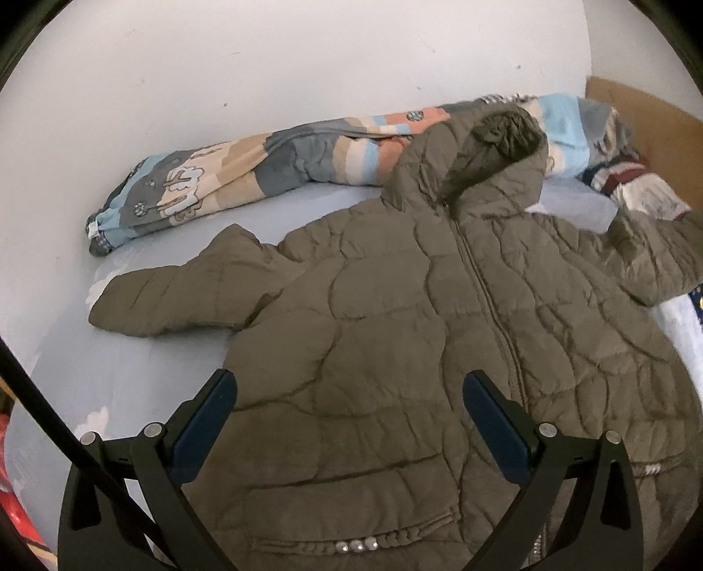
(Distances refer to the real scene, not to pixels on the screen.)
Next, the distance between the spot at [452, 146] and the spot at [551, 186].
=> About 37.8 centimetres
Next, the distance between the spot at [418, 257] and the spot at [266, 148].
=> About 44.8 centimetres
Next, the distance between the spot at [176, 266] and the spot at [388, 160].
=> About 45.8 centimetres
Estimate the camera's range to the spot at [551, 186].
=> About 49.2 centimetres
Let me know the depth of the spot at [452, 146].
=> About 34.4 centimetres
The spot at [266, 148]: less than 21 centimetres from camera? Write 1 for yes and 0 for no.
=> 0
